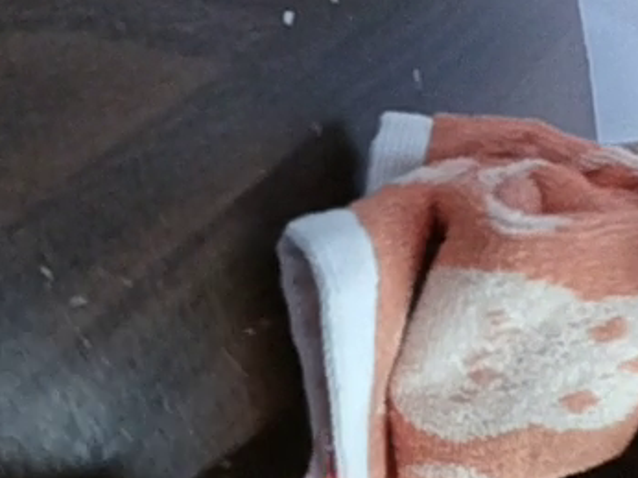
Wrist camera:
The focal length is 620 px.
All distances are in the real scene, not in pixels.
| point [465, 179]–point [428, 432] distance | 0.052 m |
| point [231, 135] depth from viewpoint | 0.115 m |
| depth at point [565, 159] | 0.132 m |
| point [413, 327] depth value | 0.117 m |
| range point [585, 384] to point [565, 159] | 0.050 m |
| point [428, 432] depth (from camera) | 0.123 m |
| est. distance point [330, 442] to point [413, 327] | 0.027 m |
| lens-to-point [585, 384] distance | 0.115 m |
